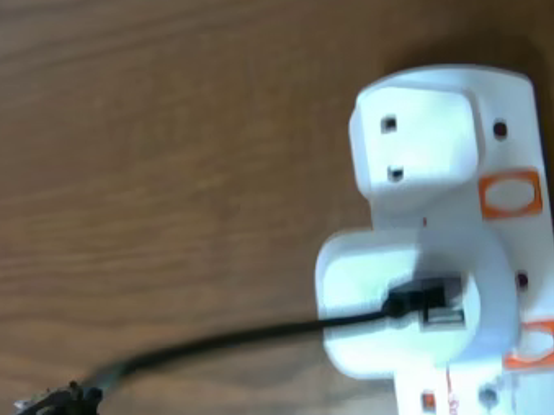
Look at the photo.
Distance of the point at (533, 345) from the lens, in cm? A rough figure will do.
18 cm
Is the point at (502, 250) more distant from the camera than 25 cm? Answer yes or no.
no
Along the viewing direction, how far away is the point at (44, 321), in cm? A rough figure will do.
33 cm
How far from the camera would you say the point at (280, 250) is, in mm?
255 mm
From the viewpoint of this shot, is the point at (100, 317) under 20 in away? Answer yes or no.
yes
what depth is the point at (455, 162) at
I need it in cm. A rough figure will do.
18 cm
